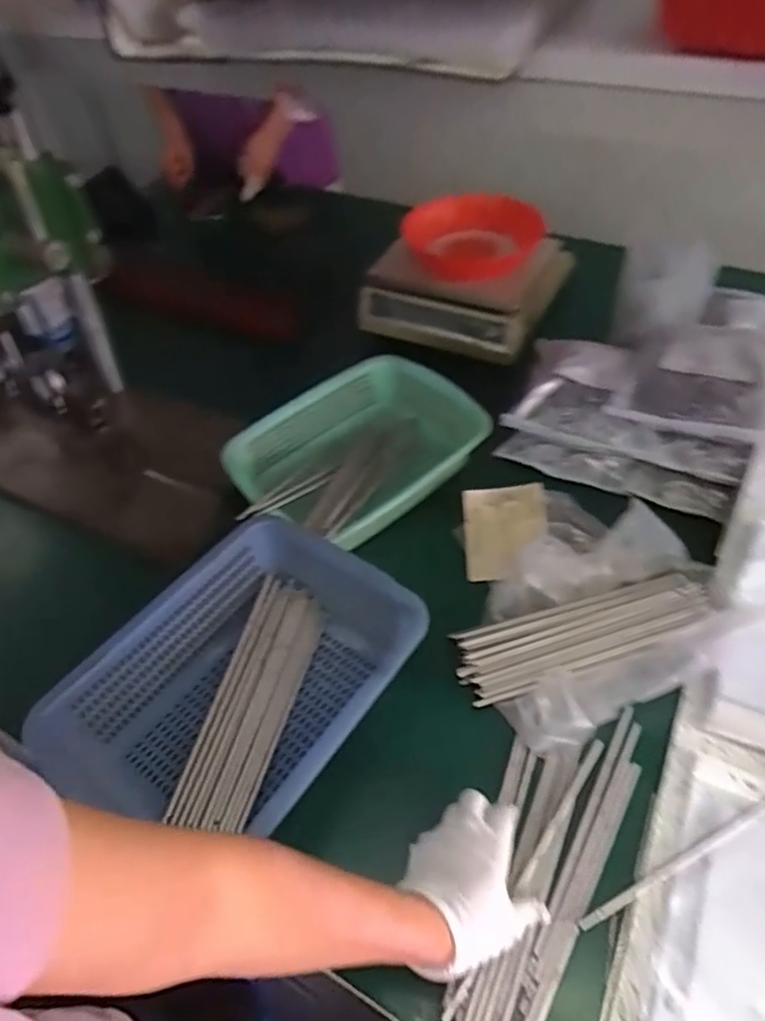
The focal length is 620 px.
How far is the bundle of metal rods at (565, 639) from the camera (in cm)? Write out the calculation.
Endpoints: (456, 675), (711, 602)
Actual span ≈ 27.7 cm
Span in pixels = √((711 − 456)² + (675 − 602)²) = 265 px
Distance from the camera = focal length × actual span / span in pixels = 620 × 27.7 / 265 = 64.8 cm
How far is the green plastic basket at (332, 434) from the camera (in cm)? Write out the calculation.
Endpoints: (247, 502), (432, 371)
Actual span ≈ 29.8 cm
Span in pixels = √((432 − 247)² + (502 − 371)²) = 227 px
Distance from the camera = focal length × actual span / span in pixels = 620 × 29.8 / 227 = 81.4 cm
